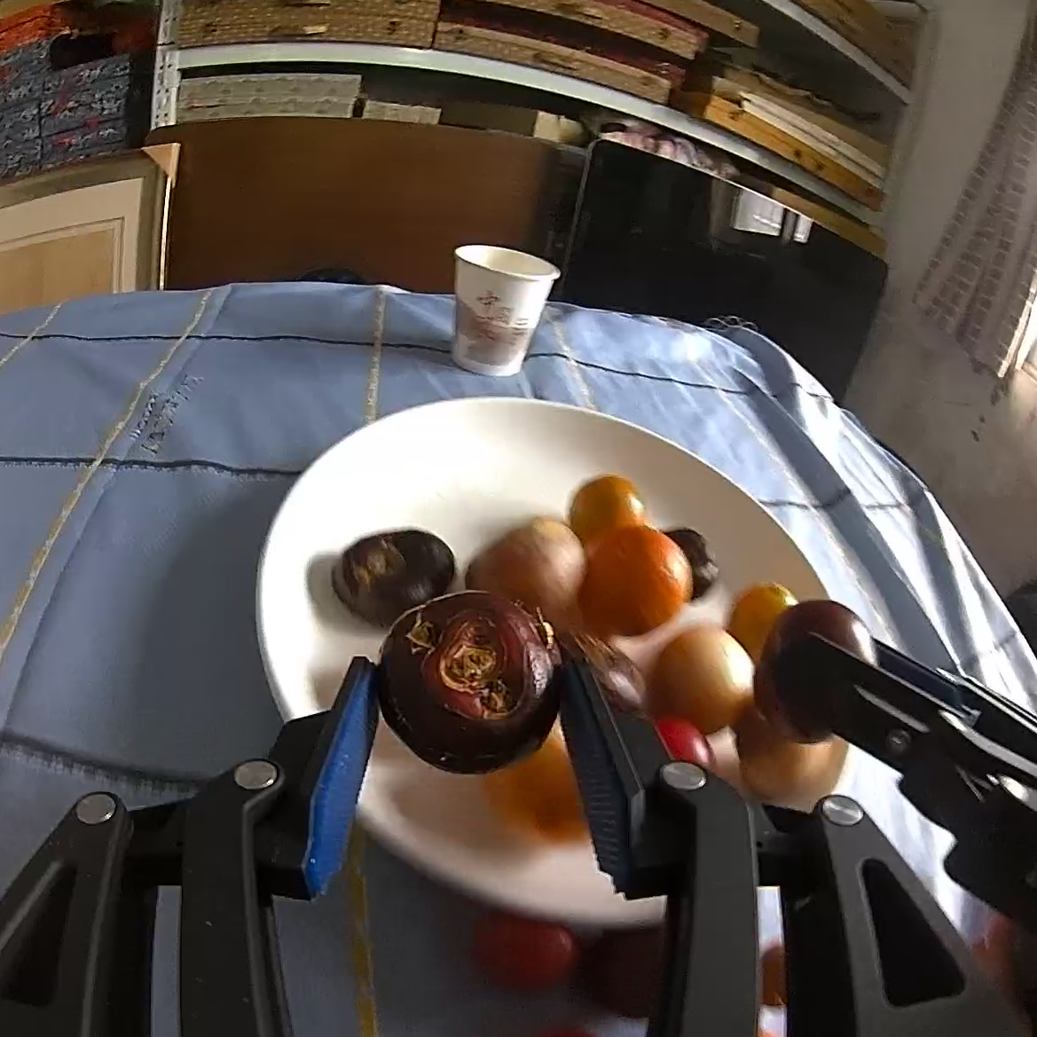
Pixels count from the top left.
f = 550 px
1. If they were exactly equal in size, which would fill more of the frame: the paper cup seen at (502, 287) or the dark wrinkled fruit seen at (467, 676)?
The dark wrinkled fruit.
2. Sorting objects by depth in ascending order, with depth measured from the camera, which comes first, the dark wrinkled fruit seen at (467, 676) or the paper cup?
The dark wrinkled fruit.
